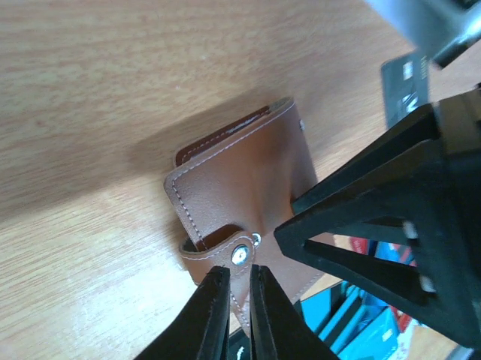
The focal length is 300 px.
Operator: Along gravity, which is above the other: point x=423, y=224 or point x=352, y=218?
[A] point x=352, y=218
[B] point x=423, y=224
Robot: [B]
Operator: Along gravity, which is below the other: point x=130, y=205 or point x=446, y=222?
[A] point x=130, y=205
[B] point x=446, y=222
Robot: [A]
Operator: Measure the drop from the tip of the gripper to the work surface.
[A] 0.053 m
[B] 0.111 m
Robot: [A]
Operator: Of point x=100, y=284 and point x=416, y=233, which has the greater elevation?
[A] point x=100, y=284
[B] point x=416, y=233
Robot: [B]
